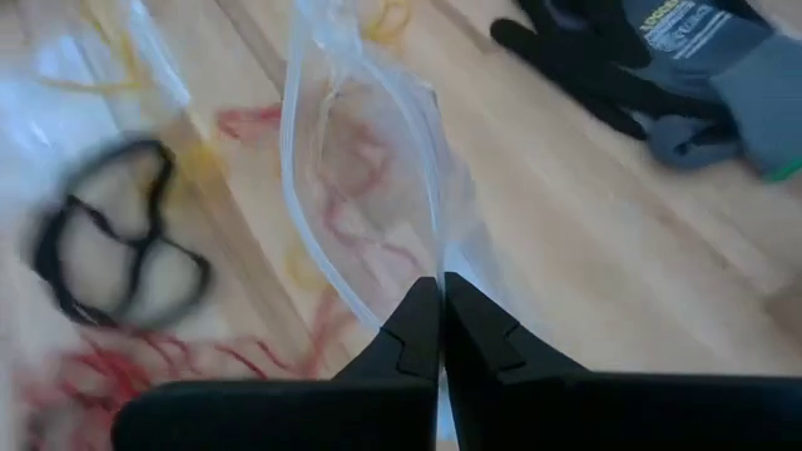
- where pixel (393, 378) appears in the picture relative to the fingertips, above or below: Below.
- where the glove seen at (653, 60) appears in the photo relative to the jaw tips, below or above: Above.
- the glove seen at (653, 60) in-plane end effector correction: 153 mm to the right; 64 mm up.
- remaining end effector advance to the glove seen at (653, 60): 185 mm.
